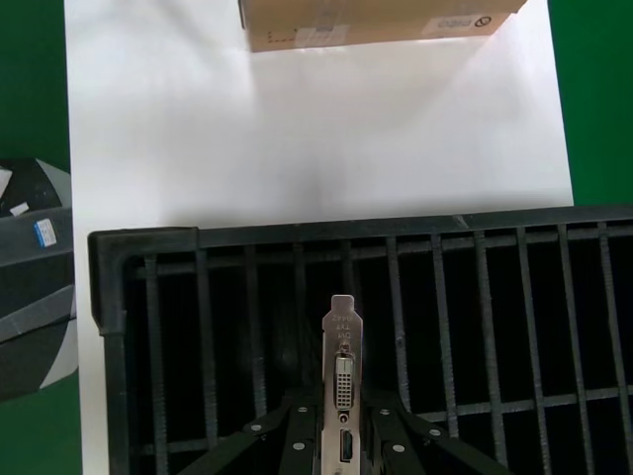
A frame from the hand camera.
[INFO] the spot at column 582, row 377-the spot at column 355, row 59 closer to camera: The spot at column 582, row 377
[INFO] the spot at column 207, row 401-the spot at column 39, row 438 closer to camera: The spot at column 207, row 401
[INFO] the spot at column 502, row 47 depth: 48.1 cm
[INFO] the spot at column 202, row 226 distance from the spot at column 242, row 49: 21.0 cm
[INFO] camera-to-spot at column 202, row 226 distance: 43.1 cm
[INFO] Distance (the spot at column 582, row 377, the spot at column 207, row 401): 31.2 cm
[INFO] depth of the spot at column 242, row 49: 44.7 cm
